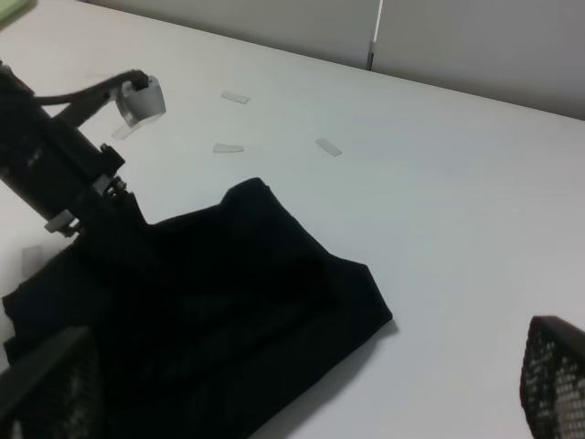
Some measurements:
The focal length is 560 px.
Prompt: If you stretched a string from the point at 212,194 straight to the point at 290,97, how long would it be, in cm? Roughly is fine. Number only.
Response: 18

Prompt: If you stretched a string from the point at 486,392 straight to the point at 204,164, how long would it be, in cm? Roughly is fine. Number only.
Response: 32

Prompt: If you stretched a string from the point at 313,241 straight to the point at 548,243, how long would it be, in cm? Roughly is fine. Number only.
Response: 22

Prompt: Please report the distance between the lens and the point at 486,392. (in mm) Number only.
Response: 405

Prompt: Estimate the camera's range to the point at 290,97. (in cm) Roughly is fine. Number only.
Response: 63

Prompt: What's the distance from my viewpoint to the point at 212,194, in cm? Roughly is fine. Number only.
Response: 52

